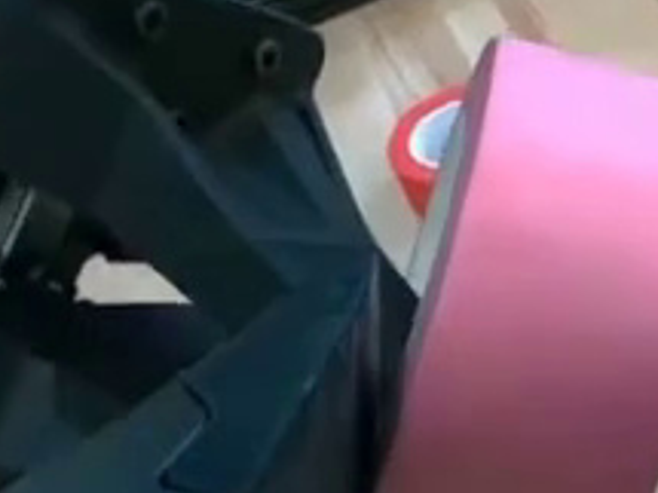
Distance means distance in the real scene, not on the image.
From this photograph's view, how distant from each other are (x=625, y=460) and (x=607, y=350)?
11 mm

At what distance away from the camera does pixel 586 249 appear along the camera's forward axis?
90 millimetres

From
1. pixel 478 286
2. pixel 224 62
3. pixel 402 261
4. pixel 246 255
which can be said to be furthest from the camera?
pixel 402 261

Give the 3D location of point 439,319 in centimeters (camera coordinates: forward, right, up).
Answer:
(9.1, 1.0, -0.7)

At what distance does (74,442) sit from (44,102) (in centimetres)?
4.3

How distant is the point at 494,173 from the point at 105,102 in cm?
5.5

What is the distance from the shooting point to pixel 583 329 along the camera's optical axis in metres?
0.09

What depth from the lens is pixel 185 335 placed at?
15.8 centimetres

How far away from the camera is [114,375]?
139 mm

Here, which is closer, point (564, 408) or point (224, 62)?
point (564, 408)

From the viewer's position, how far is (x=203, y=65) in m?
0.14

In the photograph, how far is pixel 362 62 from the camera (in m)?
0.51

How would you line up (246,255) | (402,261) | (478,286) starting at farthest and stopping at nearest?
(402,261), (246,255), (478,286)

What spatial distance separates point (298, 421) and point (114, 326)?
86mm

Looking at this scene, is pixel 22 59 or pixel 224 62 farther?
pixel 224 62

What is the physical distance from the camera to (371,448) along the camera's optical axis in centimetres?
10.0

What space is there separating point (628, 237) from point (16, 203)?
10.0 cm

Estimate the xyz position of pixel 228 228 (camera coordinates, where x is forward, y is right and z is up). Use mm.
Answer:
(120, -11, 2)

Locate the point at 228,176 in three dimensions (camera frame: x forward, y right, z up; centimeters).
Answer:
(12.8, -1.2, 0.9)

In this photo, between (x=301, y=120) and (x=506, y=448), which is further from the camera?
(x=301, y=120)

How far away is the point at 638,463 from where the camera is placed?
92mm

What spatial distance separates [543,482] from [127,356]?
0.230 feet

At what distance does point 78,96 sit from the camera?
126mm
